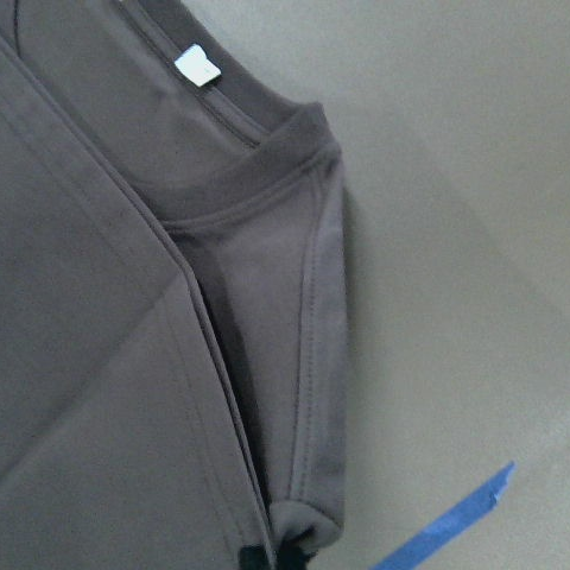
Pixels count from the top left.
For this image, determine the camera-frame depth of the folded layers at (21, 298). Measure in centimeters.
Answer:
27.0 cm.
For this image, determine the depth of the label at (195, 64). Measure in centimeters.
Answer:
24.2 cm.
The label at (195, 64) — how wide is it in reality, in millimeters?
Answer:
It measures about 13 mm.
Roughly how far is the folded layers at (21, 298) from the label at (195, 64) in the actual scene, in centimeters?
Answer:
Straight line: 13.8 cm.
